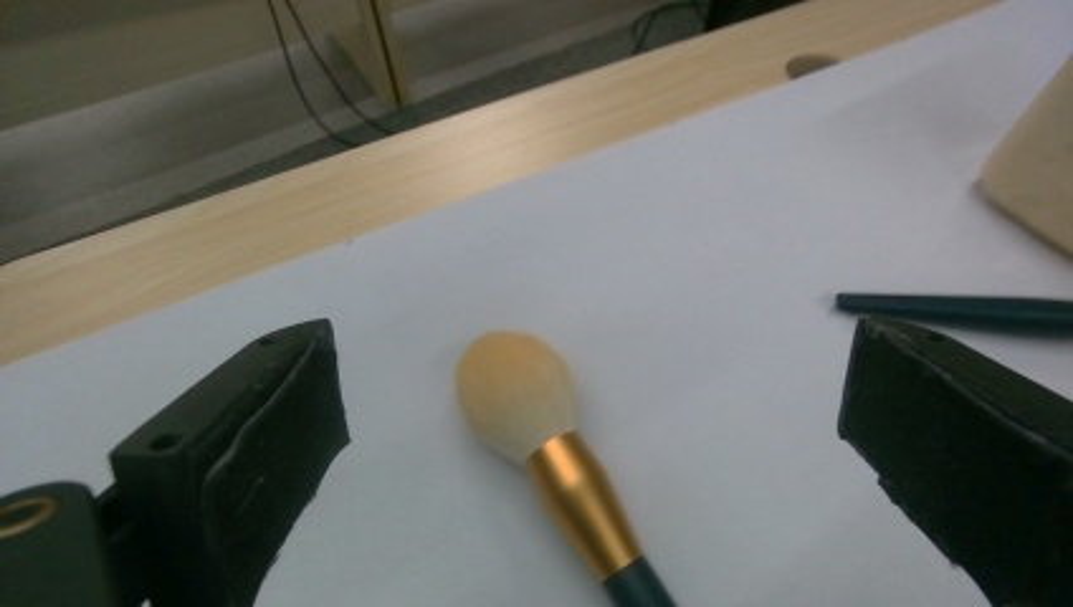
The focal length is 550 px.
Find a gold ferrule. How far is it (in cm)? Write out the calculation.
Pixel: (568, 474)
Opposite edges: (545, 443), (626, 565)
Span in pixels = √((626 − 545)² + (565 − 443)²) = 146 px
Physical span ≈ 4.6 cm
Distance from the camera = focal length × physical span ÷ span in pixels = 550 × 4.6 ÷ 146 = 17.3 cm
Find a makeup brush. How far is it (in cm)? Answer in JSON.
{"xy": [512, 375], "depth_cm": 19.4}
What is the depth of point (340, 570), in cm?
19.0
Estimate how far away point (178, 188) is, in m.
1.269
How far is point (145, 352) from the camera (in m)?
0.244
